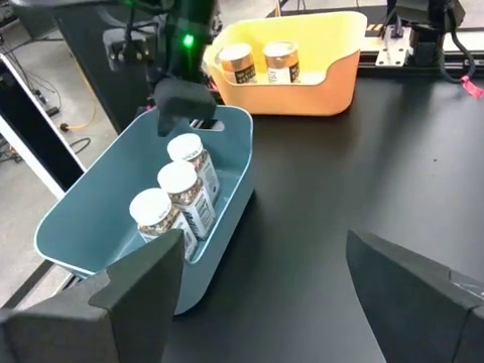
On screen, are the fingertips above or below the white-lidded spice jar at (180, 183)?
Below
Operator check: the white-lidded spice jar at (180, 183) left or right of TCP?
Left
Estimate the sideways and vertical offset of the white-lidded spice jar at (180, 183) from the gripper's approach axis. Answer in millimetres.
Left 77 mm and down 74 mm
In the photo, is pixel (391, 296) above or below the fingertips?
Below
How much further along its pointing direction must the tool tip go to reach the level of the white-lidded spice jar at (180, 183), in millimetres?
Approx. 266 mm
